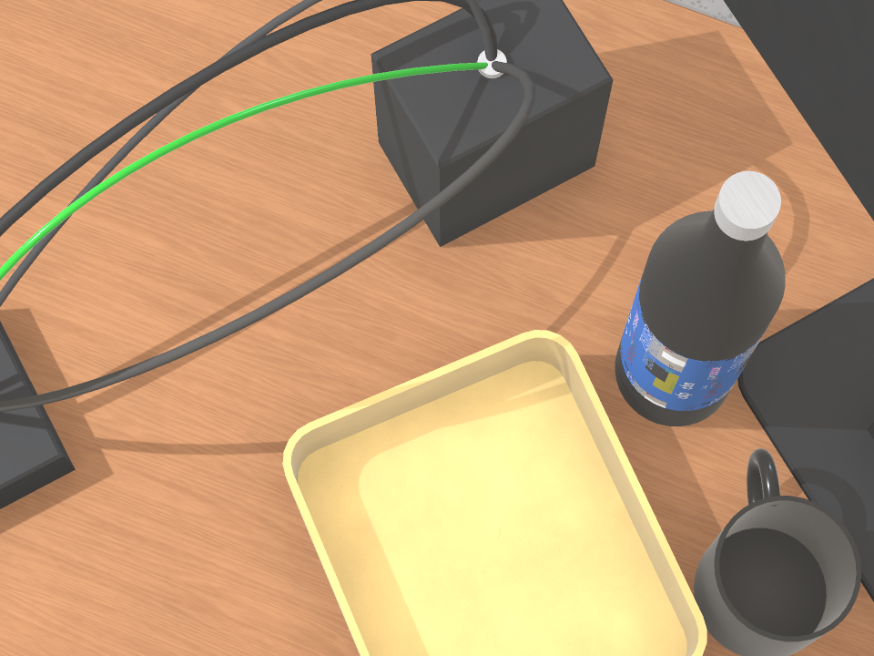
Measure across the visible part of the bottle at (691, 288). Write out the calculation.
Real size ≈ 7.3 cm
Edge pixels: (646, 263), (765, 331)
Apparent size = √((765 - 646)² + (331 - 263)²) = 137 px
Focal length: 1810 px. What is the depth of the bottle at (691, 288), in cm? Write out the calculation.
Depth = focal length × real size / apparent size = 1810 × 7.3 / 137 = 96.4 cm
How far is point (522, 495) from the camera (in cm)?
113.6
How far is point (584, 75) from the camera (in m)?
1.072
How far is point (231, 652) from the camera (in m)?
1.111
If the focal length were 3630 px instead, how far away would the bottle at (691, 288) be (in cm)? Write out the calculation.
Depth = focal length × real size / apparent size = 3630 × 7.3 / 137 = 193.4 cm
